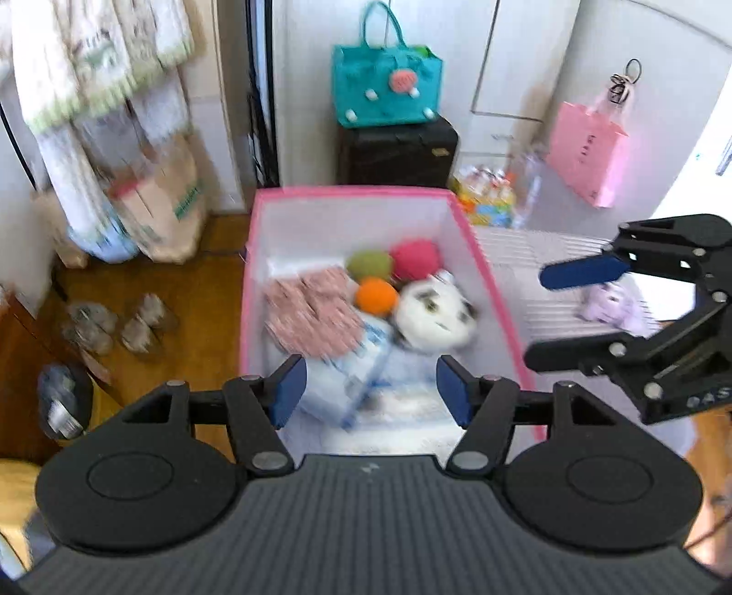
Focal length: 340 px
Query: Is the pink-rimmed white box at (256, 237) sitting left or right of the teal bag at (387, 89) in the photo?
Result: Left
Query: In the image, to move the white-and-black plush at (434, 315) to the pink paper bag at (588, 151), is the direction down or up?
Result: Up
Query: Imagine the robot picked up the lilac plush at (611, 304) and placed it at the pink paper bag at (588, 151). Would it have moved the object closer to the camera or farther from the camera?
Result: Farther
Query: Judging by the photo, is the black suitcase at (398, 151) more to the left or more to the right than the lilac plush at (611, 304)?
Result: Left
